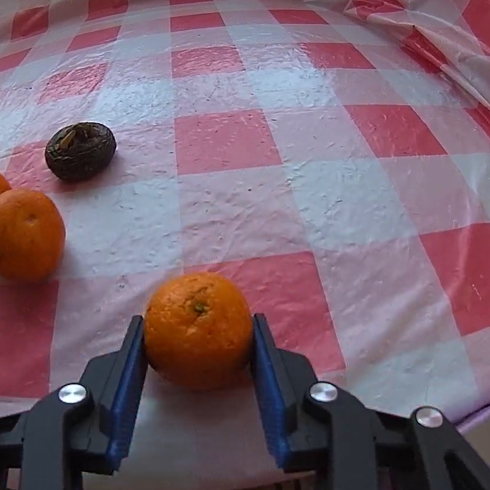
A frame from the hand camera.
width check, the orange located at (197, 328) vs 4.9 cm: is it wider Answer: no
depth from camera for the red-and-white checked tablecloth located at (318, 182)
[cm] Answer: roughly 17.6 cm
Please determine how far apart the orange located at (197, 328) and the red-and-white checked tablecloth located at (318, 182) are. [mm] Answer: roughly 112 mm
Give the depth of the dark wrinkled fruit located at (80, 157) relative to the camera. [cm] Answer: roughly 18.0 cm
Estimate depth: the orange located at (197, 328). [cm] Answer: roughly 10.0 cm
